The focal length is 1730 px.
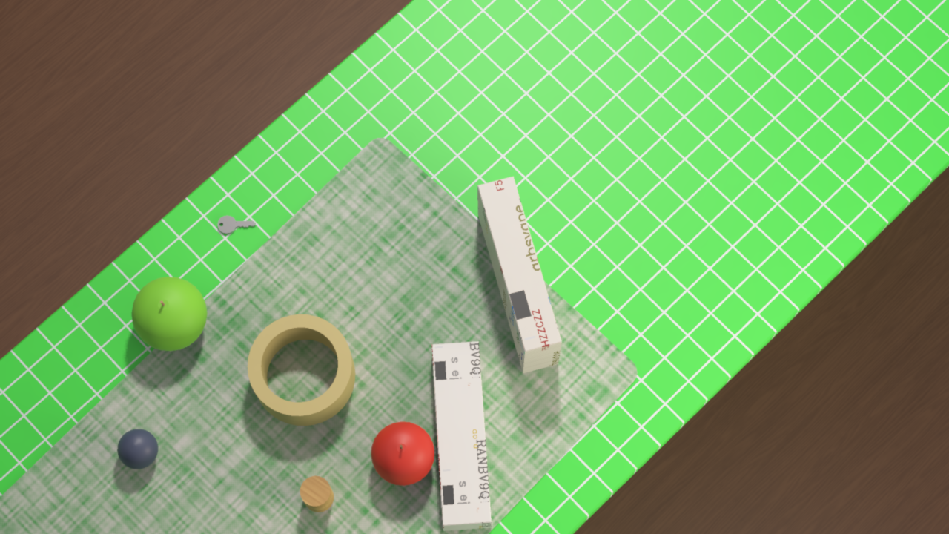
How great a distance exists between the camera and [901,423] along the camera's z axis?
7.985 feet

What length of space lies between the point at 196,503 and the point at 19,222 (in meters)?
0.95

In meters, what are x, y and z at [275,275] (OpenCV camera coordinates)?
(-0.205, 0.009, 1.782)

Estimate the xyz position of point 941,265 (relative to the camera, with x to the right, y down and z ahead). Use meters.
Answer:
(0.674, -0.002, 2.501)

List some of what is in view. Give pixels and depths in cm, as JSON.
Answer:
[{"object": "key", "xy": [232, 224], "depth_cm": 179.7}]

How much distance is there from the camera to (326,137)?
71.96 inches

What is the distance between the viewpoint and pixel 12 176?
100.42 inches

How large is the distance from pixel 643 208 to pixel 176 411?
20.57 inches

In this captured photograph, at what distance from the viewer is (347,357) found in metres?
1.71

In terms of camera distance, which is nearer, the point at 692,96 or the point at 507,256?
the point at 507,256

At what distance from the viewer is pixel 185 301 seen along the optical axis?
5.607 feet

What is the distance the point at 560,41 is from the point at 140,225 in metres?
0.90

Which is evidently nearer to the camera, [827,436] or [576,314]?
[576,314]

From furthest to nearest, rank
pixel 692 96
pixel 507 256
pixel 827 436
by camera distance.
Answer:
pixel 827 436 → pixel 692 96 → pixel 507 256

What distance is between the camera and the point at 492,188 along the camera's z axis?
1713 millimetres

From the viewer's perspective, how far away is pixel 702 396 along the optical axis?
1.74 meters

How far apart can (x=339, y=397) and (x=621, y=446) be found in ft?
0.94

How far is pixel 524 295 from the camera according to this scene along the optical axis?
1.68 meters
